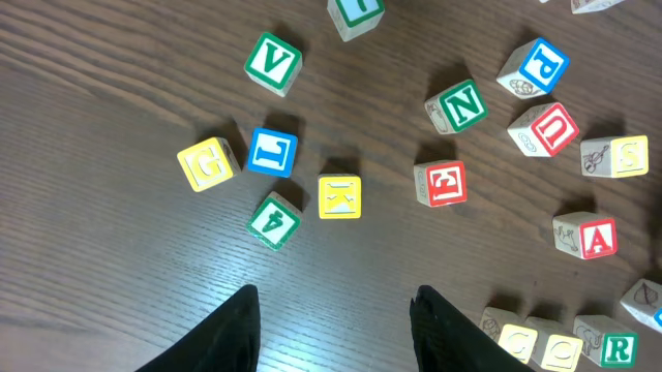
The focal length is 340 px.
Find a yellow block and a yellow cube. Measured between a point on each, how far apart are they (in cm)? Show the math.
Yellow block: pixel (338, 186), depth ≈ 24.1 cm
Yellow cube: pixel (208, 161), depth ≈ 23.2 cm
Offset in the image plane ≈ 9.2 cm
Depth offset = 24.1 − 23.2 = 0.9 cm
Straight-line distance = √(offset in the image plane² + depth offset²) = √(9.2² + 0.9²) = 9.2 cm
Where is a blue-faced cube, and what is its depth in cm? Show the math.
Position in the image: (274, 144)
Edge pixels: (250, 148), (293, 157)
Size in the image = √((293 − 250)² + (157 − 148)²) = 44 px
True size ≈ 3.1 cm
Depth = focal length × true size / size in the image = 340 × 3.1 / 44 = 24.0 cm
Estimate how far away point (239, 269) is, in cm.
27.2
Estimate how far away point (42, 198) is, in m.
0.255
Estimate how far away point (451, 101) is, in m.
0.241
